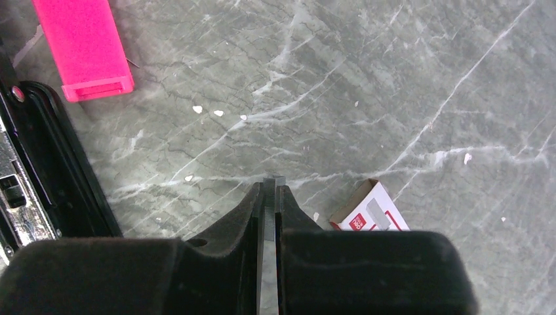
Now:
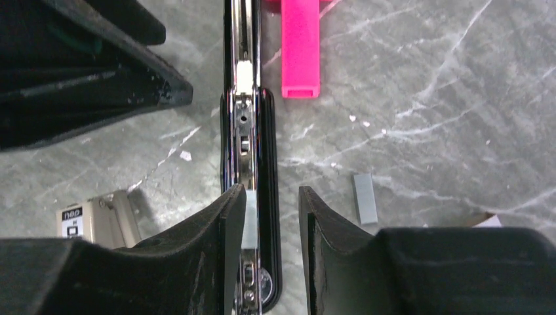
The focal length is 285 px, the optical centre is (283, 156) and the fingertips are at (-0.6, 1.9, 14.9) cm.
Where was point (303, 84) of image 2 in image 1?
[101, 76]
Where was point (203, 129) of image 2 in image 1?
out of view
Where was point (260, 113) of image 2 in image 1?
[26, 130]
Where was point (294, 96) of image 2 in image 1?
[92, 97]
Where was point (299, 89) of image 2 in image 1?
[95, 85]
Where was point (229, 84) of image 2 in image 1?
out of view
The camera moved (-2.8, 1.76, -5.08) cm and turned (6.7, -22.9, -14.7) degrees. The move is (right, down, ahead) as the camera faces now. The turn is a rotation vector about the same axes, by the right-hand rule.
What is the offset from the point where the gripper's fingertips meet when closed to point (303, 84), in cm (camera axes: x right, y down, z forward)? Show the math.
In image 1: (101, 76)
Lens distortion: small
With the camera's turn undone = (101, 76) rotated by (-6.7, 22.9, 14.7) degrees = (253, 96)
Disparity in x = 253 - 303 = -50 px
Pixels from centre = 253 - 283 = -30 px
Depth = (focal length * move right - pixels from centre * move ahead) / disparity = (285 * (-2.8) - (-30) * (-5.08)) / (-50) = (-798 - 152.4) / (-50) = -950.4 / (-50) = 19.0 cm
Right of the camera = (x - centre x) * depth / focal length = (303 - 283) * 19.0 / 285 = 1.3 cm
Down from the camera = (y - centre y) * depth / focal length = (84 - 156) * 19.0 / 285 = -4.8 cm
Offset = (right, down, depth) - fingertips = (1.3, -4.8, 19.0) - (-0.6, 1.9, 14.9) = (1.9, -6.7, 4.1) cm
Would closing now pinch that exact spot? no
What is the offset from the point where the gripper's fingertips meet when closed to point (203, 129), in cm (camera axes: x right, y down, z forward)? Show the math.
In image 1: out of view, so can't triangulate
Depth by eye: about 20.3 cm
Right of the camera = (x - centre x) * depth / focal length = (203 - 283) * 20.3 / 285 = -5.7 cm
Down from the camera = (y - centre y) * depth / focal length = (129 - 156) * 20.3 / 285 = -1.9 cm
Offset = (right, down, depth) - fingertips = (-5.7, -1.9, 20.3) - (-0.6, 1.9, 14.9) = (-5.1, -3.8, 5.4) cm
Would closing now pinch that exact spot? no
